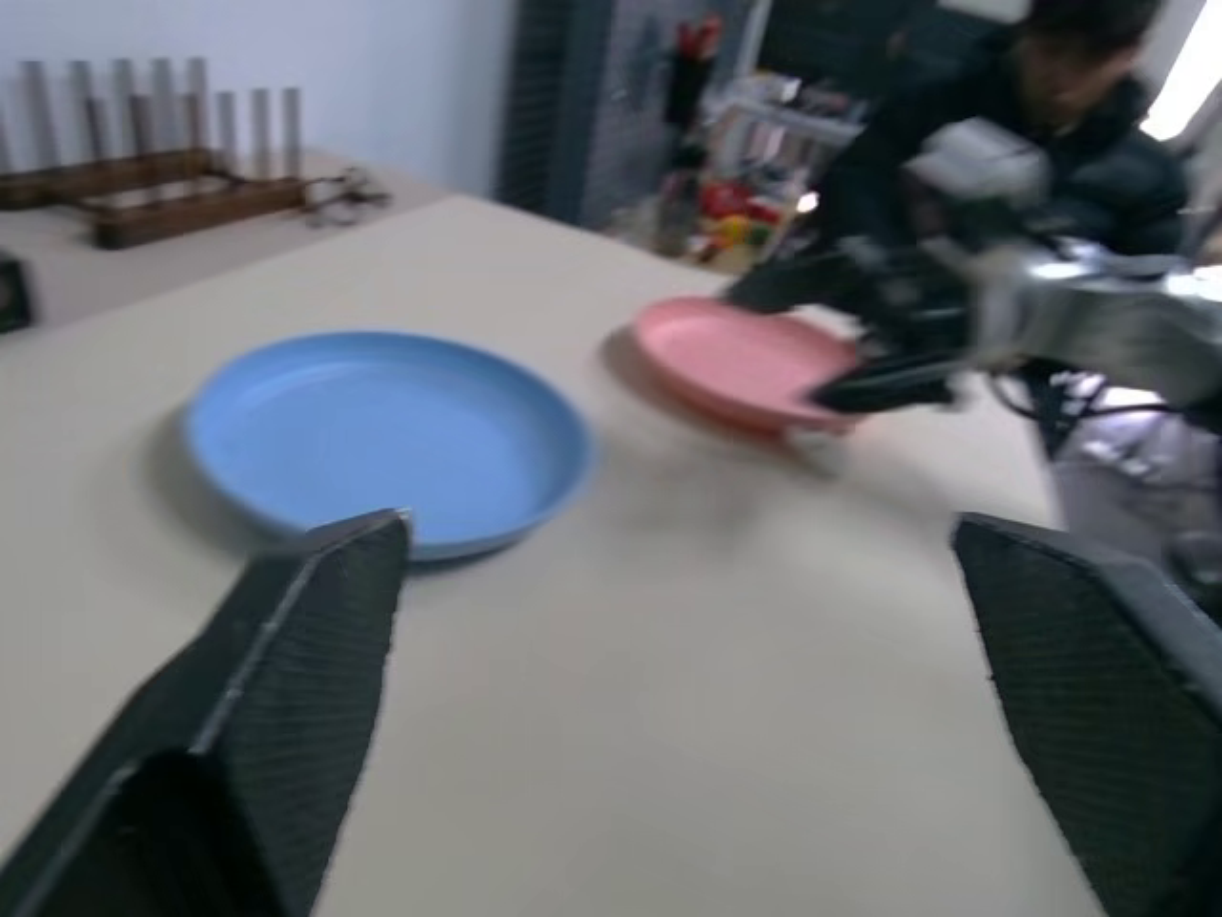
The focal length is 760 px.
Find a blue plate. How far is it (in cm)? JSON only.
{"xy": [384, 430], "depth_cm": 38.7}
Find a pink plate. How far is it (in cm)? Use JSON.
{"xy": [736, 365], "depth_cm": 55.7}
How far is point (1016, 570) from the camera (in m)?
0.086
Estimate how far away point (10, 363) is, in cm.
37.8
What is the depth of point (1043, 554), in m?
0.081
